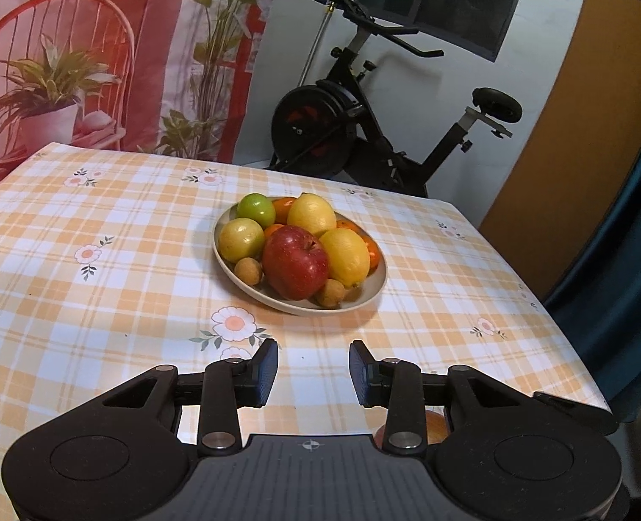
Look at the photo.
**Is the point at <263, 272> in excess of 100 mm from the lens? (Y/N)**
Y

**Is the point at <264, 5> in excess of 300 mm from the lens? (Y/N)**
Y

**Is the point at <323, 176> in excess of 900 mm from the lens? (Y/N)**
Y

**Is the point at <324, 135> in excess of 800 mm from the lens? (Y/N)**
Y

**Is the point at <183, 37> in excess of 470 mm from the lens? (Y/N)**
Y

